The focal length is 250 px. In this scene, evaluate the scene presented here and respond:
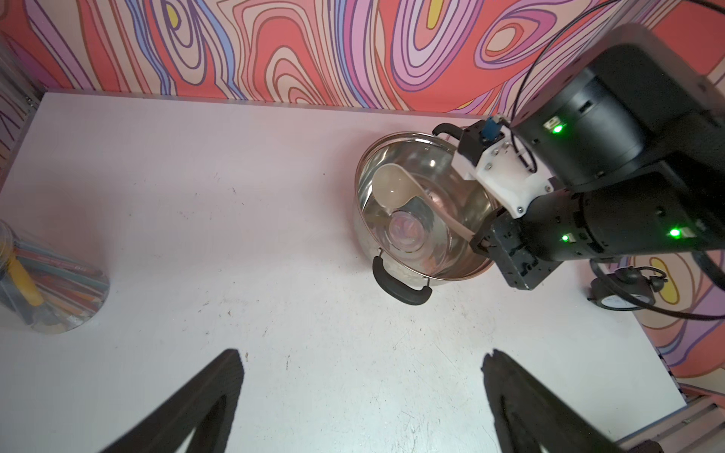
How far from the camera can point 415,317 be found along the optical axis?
43.3 cm

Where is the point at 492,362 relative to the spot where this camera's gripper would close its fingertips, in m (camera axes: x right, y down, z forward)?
(0.046, -0.003, -0.005)

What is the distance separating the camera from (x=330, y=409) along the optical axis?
0.347 meters

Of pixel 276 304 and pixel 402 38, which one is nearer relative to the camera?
pixel 276 304

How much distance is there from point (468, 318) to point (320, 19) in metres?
0.592

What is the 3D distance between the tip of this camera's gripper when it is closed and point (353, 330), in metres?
0.324

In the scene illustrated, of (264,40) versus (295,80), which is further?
(295,80)

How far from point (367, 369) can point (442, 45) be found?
25.43 inches

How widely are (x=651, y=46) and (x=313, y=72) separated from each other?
1.831ft

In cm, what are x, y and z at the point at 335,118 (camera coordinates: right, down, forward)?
(-6.7, -23.1, 60.2)

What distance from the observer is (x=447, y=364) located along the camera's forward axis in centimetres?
41.1

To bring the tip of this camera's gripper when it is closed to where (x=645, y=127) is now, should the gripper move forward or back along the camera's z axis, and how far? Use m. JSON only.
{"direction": "forward", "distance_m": 0.036}

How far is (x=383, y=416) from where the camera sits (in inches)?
14.11

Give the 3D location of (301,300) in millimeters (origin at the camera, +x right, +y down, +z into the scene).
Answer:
(-100, 116, 401)

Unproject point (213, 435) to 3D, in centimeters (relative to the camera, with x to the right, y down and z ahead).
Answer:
(-4.8, 6.4, 8.1)

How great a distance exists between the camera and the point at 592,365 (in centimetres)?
47.0

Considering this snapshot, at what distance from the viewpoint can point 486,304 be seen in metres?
0.475

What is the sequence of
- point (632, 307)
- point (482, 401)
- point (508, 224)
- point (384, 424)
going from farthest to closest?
point (632, 307) → point (482, 401) → point (384, 424) → point (508, 224)

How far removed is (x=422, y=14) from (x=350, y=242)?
1.507 ft

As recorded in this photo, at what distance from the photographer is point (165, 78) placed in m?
0.505

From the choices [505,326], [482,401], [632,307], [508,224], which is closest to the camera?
[508,224]

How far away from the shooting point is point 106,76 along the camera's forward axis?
0.482 metres

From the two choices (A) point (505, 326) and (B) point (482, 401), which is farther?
(A) point (505, 326)

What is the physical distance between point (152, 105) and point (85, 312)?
0.372 m

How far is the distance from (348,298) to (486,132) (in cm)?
30.2

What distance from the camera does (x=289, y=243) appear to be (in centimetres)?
43.7

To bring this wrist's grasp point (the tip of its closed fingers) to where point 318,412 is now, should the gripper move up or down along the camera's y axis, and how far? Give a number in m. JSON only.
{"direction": "down", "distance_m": 0.191}
